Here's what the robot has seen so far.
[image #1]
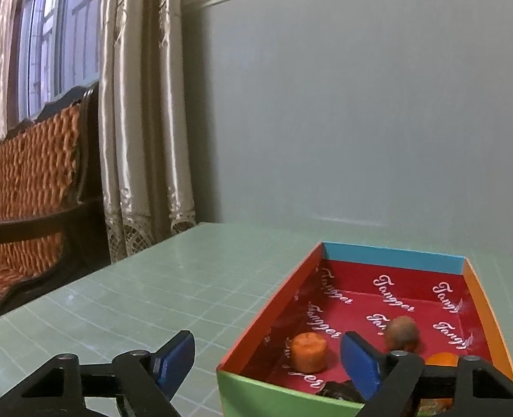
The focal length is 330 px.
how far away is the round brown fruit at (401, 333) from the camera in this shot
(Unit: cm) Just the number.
23.8
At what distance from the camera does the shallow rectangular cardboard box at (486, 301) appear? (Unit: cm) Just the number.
20.9
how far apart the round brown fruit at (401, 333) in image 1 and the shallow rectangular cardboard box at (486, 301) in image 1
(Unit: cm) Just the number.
7.6
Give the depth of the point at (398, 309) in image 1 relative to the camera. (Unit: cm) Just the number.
31.2
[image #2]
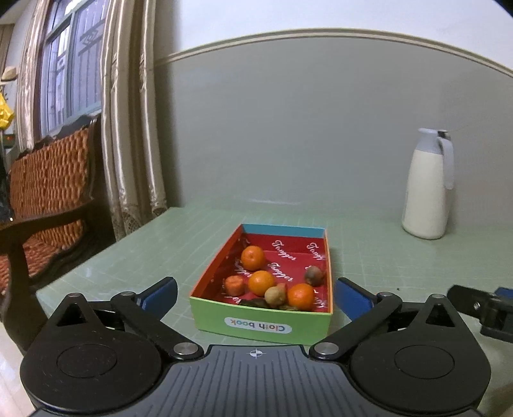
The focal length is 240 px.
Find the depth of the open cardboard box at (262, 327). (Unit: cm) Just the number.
25.7
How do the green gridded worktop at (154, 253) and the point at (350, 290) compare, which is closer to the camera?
point at (350, 290)
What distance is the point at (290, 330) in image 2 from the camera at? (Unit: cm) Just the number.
24.9
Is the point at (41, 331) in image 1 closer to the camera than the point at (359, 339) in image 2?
No.
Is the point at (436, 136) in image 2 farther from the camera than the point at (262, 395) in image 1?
Yes.
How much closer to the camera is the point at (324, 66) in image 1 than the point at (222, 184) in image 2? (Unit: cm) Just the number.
17.2
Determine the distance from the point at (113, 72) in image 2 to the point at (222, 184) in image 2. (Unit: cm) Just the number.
55.3
